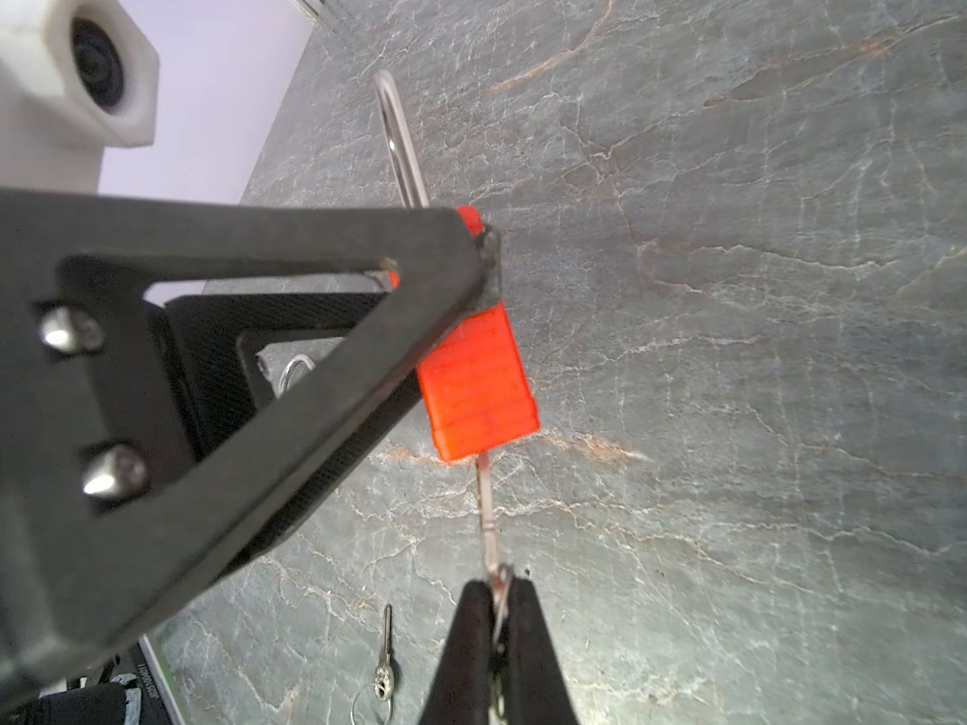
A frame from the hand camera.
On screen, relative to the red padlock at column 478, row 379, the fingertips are lower.
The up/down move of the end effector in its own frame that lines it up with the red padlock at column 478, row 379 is 43 mm up.
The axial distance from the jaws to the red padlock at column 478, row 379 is 14 mm.
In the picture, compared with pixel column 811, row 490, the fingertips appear lower.
